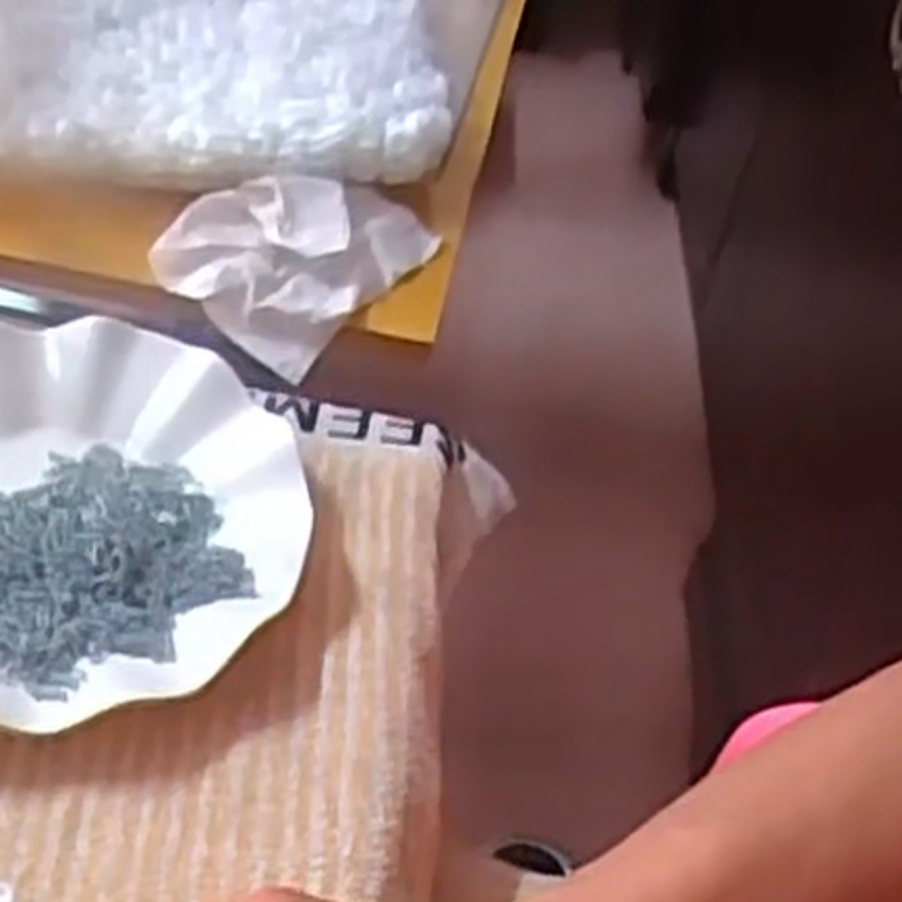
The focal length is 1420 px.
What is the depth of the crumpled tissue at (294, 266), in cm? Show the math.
Edge pixels: (375, 189), (227, 337)
Real span: about 9.5 cm
Span in the image = sqrt((375 - 227)^2 + (337 - 189)^2) = 209 px
Depth = focal length * real span / span in the image = 1420 * 9.5 / 209 = 64.5 cm
